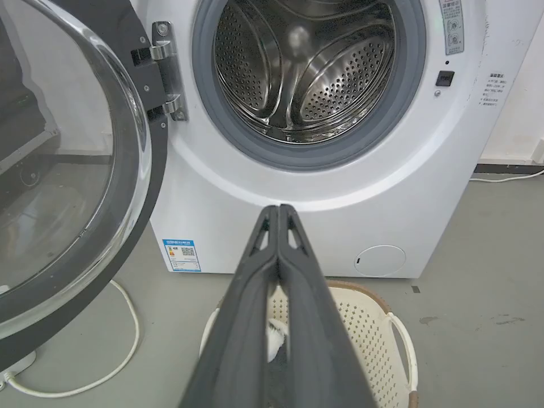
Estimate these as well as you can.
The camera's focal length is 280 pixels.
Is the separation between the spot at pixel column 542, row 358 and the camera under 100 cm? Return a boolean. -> True
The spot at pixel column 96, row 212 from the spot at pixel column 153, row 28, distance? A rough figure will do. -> Around 26 cm
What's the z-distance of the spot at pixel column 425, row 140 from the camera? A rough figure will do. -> Around 45 cm
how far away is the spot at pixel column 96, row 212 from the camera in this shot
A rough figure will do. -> Around 35 cm
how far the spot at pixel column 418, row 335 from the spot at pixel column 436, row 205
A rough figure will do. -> Around 29 cm
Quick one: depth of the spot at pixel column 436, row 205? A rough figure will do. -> Around 51 cm
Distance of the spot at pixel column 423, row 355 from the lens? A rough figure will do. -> Around 53 cm
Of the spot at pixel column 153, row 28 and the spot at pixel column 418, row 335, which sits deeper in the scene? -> The spot at pixel column 418, row 335
